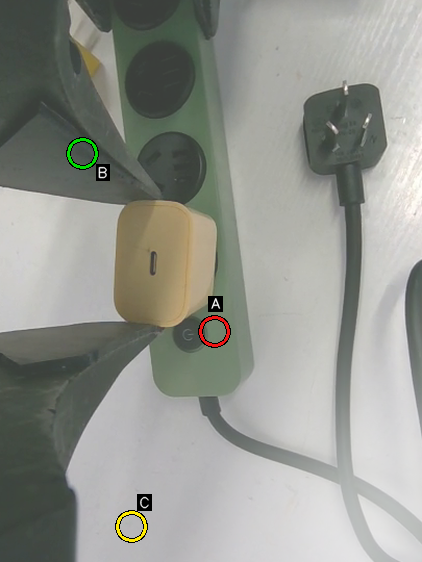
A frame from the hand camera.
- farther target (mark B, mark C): Mark C
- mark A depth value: 0.188 m
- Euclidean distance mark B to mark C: 0.238 m
